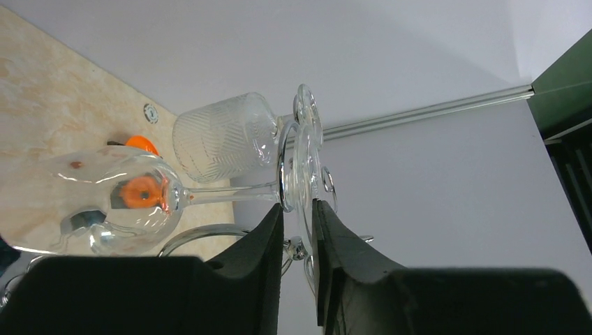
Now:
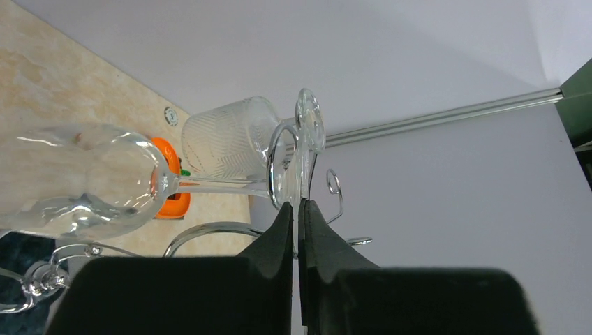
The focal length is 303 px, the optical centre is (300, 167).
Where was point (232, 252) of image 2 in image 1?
[213, 253]
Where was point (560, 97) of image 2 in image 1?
[532, 93]
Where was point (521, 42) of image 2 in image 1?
[499, 40]
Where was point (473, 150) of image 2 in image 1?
[453, 145]
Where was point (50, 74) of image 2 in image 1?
[18, 67]
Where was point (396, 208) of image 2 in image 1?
[380, 203]
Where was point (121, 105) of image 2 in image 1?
[98, 102]
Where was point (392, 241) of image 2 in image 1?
[377, 235]
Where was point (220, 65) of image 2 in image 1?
[204, 60]
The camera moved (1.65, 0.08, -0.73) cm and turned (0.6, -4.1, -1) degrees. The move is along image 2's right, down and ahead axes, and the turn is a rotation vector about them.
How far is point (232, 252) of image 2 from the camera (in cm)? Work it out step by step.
Match in image 1: (213, 253)
Lens distortion: small
Without the rotation = (213, 253) rotated by (-0.6, 4.1, 1) degrees = (234, 254)
Shift in x = 234 - 232 = 2 px, too small to triangulate
Estimated depth ~ 78.7 cm
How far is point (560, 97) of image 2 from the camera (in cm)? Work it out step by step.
Match in image 1: (532, 93)
Lens distortion: small
Without the rotation = (532, 93) rotated by (-0.6, 4.1, 1) degrees = (569, 96)
Shift in x = 569 - 560 = 9 px, too small to triangulate
Estimated depth ~ 84.5 cm
